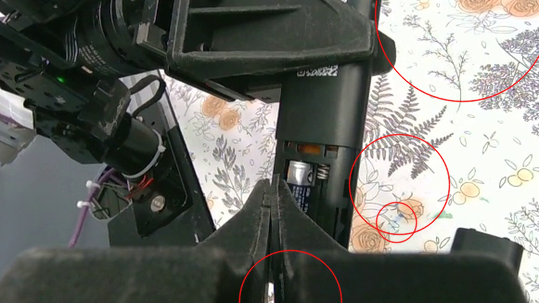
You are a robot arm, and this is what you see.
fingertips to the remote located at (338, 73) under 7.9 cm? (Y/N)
Y.
